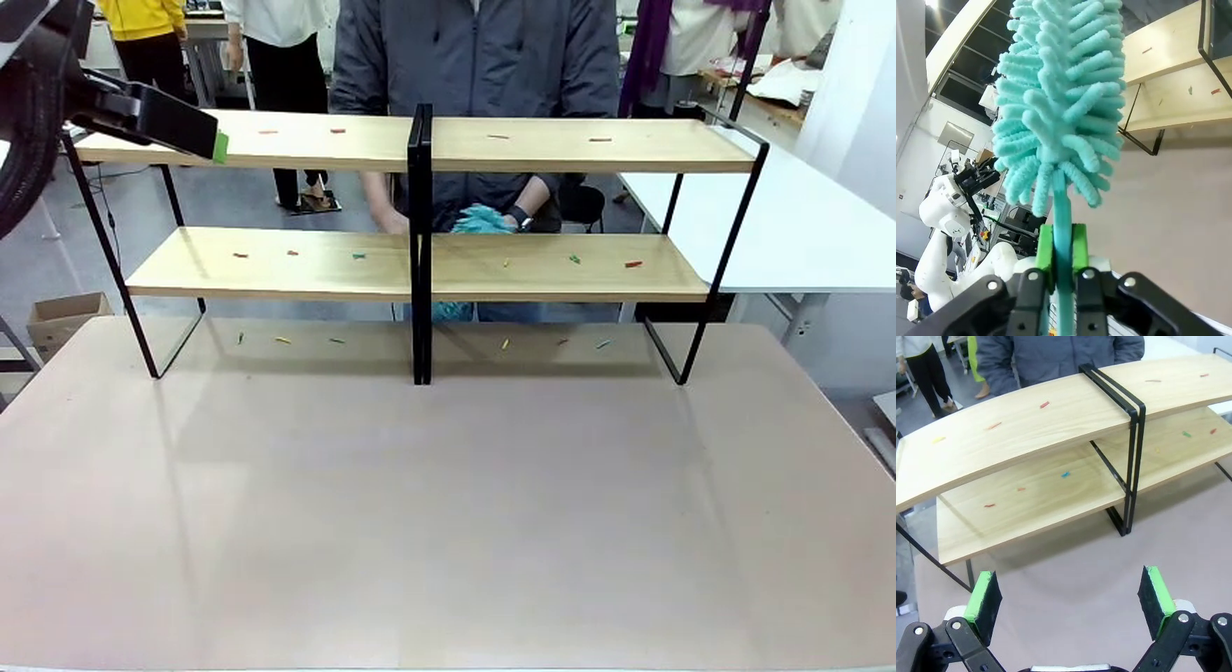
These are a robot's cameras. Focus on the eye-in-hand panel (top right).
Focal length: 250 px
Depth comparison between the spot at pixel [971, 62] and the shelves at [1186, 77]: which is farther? It's the spot at pixel [971, 62].
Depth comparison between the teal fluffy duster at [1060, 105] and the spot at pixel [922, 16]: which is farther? It's the spot at pixel [922, 16].
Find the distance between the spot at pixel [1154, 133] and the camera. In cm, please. It's about 89.1cm away.
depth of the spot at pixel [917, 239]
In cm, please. Approximately 567.8cm.
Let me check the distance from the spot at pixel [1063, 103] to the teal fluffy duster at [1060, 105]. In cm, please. Just about 0.2cm.
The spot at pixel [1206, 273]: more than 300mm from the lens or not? yep
